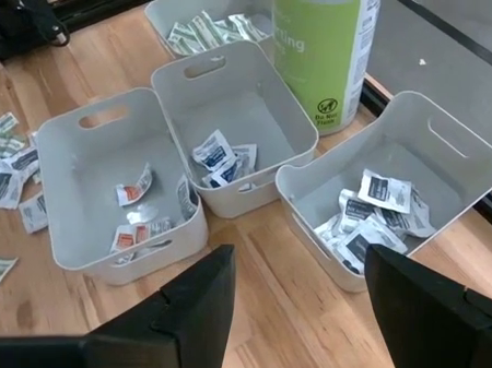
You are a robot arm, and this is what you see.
* **fingertips → the grey bins seen at (243, 130) (centimeters):** 38
